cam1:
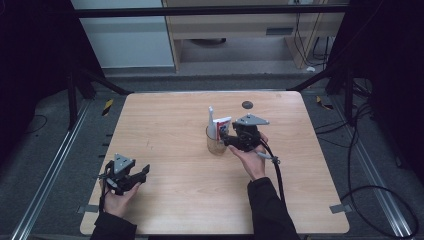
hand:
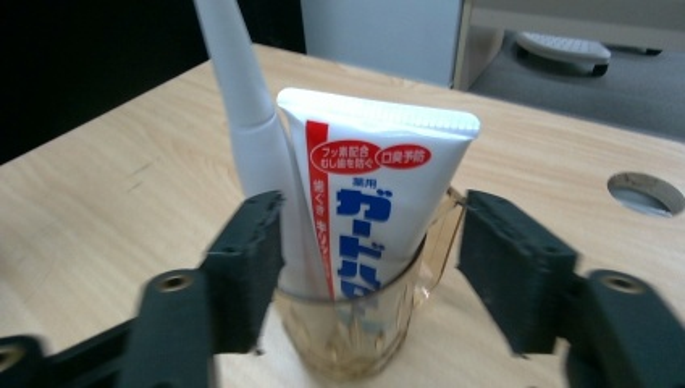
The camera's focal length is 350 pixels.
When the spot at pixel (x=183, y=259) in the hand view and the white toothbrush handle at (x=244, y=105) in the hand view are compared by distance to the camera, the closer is the white toothbrush handle at (x=244, y=105) in the hand view.
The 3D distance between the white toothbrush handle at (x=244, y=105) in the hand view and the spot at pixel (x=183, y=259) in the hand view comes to 8.0 inches.
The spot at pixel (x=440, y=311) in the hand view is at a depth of 8.6 inches.
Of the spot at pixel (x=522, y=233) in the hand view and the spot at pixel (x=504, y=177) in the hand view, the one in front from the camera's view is the spot at pixel (x=522, y=233) in the hand view.
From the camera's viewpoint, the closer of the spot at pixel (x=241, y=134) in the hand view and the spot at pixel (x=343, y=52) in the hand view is the spot at pixel (x=241, y=134) in the hand view.
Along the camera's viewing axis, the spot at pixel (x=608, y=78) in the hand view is 56.4 inches out.
